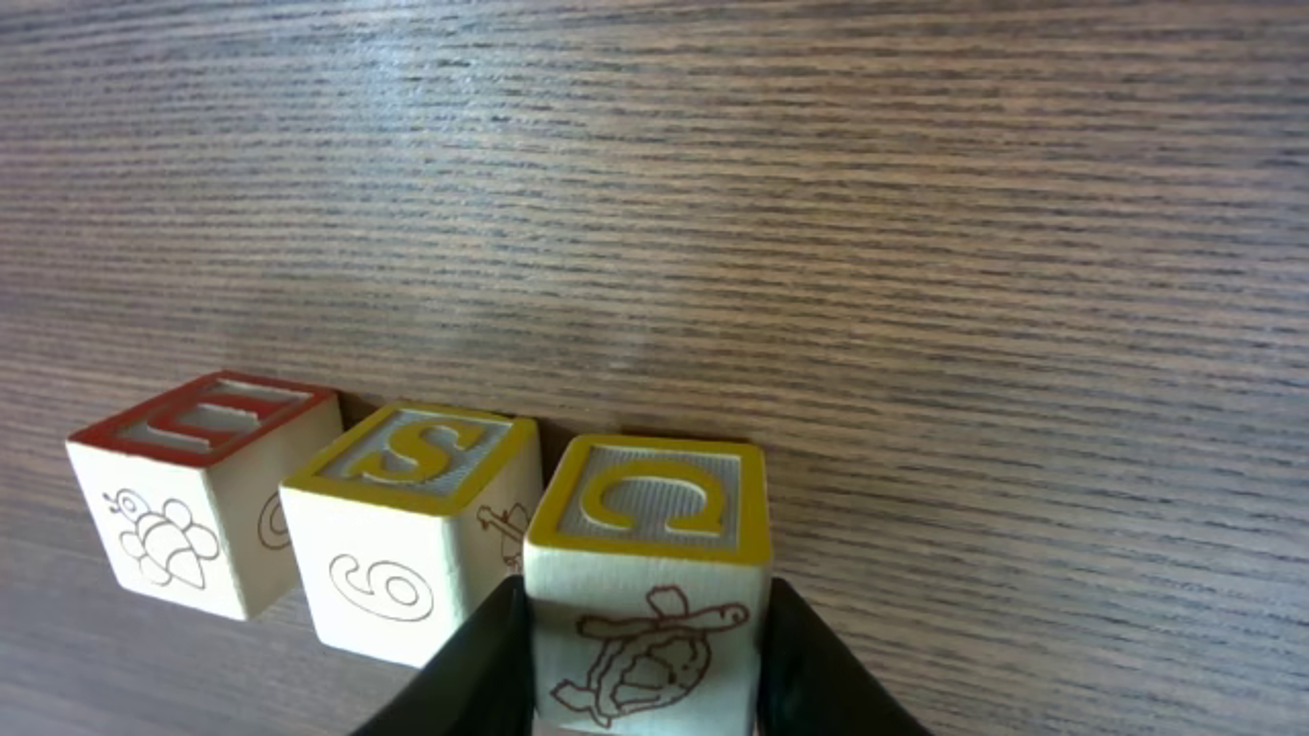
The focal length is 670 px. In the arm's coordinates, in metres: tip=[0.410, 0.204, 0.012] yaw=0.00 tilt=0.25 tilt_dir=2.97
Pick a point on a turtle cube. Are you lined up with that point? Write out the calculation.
Turtle cube: pixel (647, 561)
Where the gripper would land: (646, 609)
Error right in the picture ≈ 0.003 m
Error up in the picture ≈ 0.018 m
Picture right, in the arm's axes = (cos(yaw), sin(yaw)) = (cos(0.00), sin(0.00)) = (1.000, 0.000)
Picture up, in the arm's axes = (-sin(yaw), cos(yaw)) = (0.000, 1.000)
Move = error right * picture right + error up * picture up = 0.003 * (1.000, 0.000) + 0.018 * (0.000, 1.000) = (0.003, 0.018) m
Goal = tip + move = (0.410, 0.204) + (0.003, 0.018) = (0.413, 0.222) m
Length of the move = sqrt(0.003^2 + 0.018^2) = 0.018 m
Lined up (within 0.02 m)? 0.018 < 0.02, so yes
